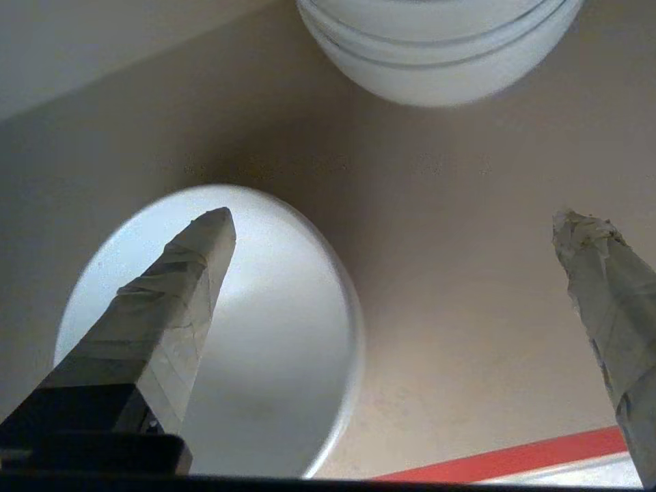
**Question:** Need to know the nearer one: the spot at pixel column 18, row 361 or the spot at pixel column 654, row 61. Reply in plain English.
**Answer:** The spot at pixel column 654, row 61, I think.

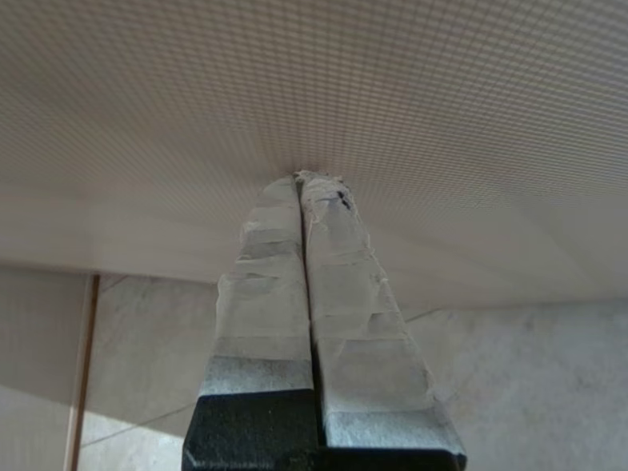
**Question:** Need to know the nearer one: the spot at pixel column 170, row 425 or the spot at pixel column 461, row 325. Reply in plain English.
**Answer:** The spot at pixel column 461, row 325, I think.

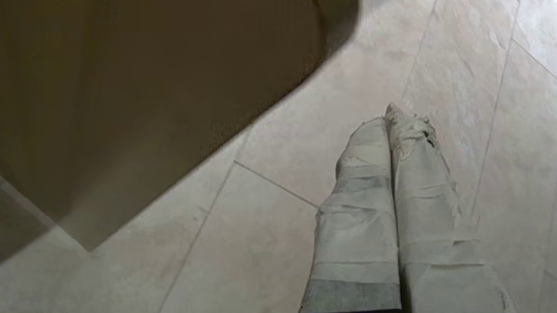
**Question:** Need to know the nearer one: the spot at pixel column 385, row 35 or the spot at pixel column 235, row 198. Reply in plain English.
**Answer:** The spot at pixel column 235, row 198, I think.

